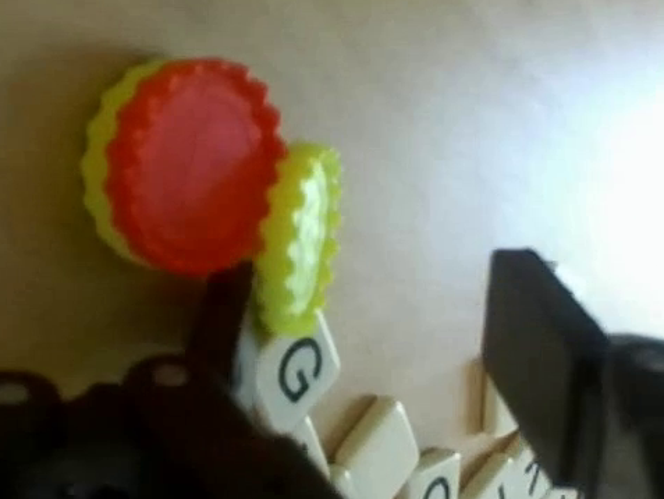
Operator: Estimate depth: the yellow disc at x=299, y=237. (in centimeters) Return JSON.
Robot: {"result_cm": 14.8}
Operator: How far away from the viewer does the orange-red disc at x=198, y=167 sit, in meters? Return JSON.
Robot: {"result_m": 0.142}
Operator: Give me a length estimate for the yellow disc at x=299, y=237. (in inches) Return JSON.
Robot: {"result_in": 1.2}
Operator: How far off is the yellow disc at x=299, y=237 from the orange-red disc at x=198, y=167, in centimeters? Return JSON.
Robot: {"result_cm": 1.9}
